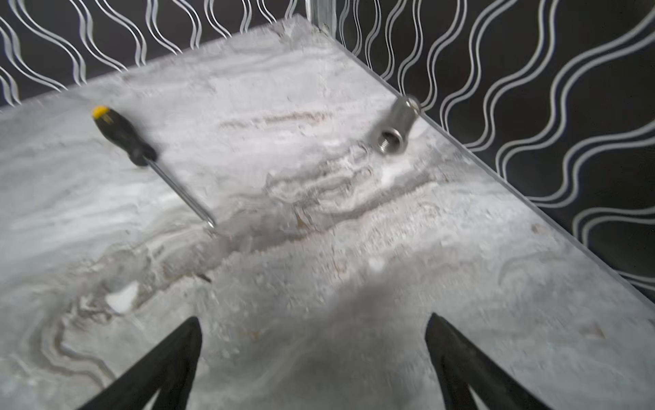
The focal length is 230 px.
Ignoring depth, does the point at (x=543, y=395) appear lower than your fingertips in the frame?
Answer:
yes
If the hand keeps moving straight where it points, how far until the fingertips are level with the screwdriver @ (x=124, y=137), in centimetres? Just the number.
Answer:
16.9
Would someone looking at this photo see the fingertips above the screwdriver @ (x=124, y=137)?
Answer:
no
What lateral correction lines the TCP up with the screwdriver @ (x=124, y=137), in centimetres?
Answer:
left: 19.7
